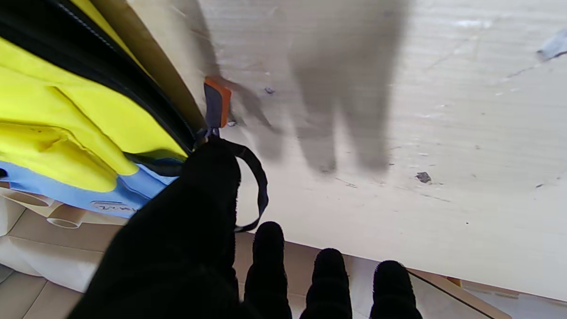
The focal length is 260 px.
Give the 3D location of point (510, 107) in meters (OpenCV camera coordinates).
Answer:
(0.094, -0.021, 0.110)

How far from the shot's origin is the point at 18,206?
63.6 cm

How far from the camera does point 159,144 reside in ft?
0.51

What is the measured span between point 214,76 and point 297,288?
389 mm

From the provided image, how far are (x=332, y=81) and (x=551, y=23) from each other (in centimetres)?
7.2

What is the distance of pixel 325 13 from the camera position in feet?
0.31

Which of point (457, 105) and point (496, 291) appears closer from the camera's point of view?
point (457, 105)

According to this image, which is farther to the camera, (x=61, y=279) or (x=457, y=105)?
(x=61, y=279)

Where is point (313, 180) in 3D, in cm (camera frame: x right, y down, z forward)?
(2.5, 1.8, 21.5)

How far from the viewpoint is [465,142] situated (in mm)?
133

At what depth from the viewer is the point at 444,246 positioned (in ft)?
0.90

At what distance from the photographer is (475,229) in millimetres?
217

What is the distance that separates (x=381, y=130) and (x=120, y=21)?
0.14 meters

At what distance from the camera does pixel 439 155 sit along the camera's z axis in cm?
14.8

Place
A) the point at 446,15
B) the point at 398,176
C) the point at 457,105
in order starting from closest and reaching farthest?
the point at 446,15 → the point at 457,105 → the point at 398,176

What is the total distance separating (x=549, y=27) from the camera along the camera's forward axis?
3.20 inches

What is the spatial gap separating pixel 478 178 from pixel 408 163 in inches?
1.61

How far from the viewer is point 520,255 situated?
0.24m

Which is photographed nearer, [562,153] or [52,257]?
[562,153]

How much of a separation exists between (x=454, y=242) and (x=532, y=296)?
1.082 feet

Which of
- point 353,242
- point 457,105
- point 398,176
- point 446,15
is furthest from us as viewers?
point 353,242

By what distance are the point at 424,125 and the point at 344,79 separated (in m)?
0.05

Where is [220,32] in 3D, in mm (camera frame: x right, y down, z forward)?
(-28, -55, 113)
